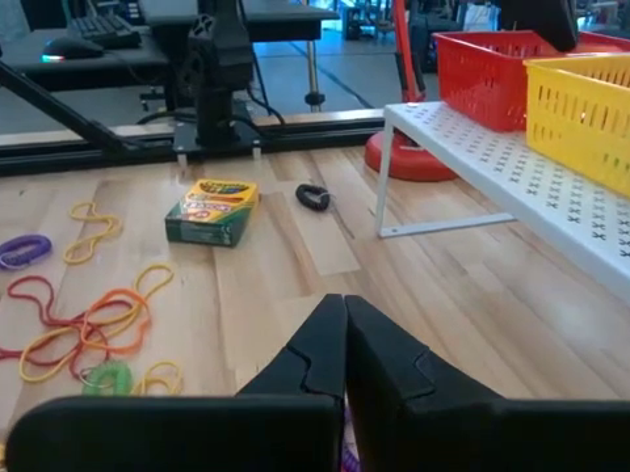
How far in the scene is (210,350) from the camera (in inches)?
12.57

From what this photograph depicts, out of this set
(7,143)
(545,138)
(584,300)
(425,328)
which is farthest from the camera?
(7,143)

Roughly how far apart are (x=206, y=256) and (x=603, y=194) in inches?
12.94

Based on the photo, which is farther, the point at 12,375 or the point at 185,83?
the point at 185,83

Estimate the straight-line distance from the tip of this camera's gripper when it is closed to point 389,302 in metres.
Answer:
0.269

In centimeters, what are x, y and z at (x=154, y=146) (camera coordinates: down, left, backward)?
(-13.1, 23.4, -61.4)

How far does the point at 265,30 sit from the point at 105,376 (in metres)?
0.994

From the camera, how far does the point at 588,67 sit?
29.6 centimetres

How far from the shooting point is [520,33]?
1.267 feet

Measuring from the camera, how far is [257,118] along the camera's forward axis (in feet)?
2.417

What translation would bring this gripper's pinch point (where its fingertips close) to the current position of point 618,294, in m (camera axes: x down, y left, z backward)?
(0.006, -0.123, -0.075)

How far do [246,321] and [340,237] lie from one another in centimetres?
15.3

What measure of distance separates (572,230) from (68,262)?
419mm

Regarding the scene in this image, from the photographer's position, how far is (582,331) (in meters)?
0.343

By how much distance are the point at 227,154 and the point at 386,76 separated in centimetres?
326.7

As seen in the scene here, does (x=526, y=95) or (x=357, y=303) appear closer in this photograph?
(x=357, y=303)

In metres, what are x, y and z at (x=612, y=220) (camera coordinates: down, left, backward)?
(-0.008, -0.152, -0.218)

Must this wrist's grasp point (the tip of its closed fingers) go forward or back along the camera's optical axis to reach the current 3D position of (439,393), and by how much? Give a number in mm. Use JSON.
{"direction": "back", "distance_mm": 50}

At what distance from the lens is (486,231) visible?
473mm

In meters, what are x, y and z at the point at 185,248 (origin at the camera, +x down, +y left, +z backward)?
(0.013, 0.132, -0.433)

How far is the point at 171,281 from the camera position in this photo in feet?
1.275

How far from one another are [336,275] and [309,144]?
32.7 centimetres

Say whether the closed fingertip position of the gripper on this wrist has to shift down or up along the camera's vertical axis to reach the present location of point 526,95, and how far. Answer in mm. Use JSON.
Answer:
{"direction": "up", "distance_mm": 115}

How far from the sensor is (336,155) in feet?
2.148

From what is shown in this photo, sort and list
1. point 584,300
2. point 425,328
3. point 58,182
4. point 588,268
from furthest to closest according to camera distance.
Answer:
1. point 58,182
2. point 584,300
3. point 425,328
4. point 588,268

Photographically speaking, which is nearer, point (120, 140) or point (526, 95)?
point (526, 95)

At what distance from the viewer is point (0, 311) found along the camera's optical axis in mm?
350
